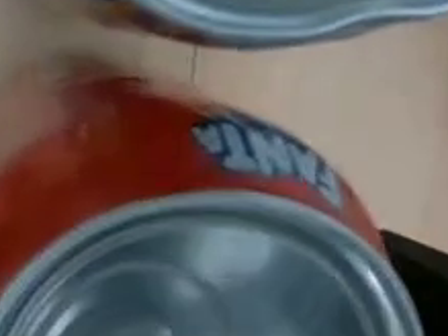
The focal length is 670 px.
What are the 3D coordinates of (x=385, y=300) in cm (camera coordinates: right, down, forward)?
(1.6, 1.4, 7.6)

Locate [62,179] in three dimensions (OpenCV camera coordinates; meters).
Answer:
(-0.018, 0.001, 0.073)

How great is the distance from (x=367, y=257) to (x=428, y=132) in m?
0.15

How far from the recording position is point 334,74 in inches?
8.05

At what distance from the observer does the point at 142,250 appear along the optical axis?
0.221ft

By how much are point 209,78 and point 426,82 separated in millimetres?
66

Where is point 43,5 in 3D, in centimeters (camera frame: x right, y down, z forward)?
(-4.8, -4.4, 17.3)

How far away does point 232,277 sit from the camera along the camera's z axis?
71 millimetres

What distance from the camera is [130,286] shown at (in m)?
0.07

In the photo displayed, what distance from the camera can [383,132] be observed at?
0.702 ft

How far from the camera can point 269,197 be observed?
0.227 ft

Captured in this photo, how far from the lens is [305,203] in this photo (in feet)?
0.23

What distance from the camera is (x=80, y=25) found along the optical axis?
178 millimetres

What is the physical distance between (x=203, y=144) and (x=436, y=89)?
0.16m

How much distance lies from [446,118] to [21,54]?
0.13 m

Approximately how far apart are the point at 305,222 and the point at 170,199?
1.4 cm

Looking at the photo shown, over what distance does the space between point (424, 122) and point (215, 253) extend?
160 millimetres

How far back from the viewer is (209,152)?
0.07m
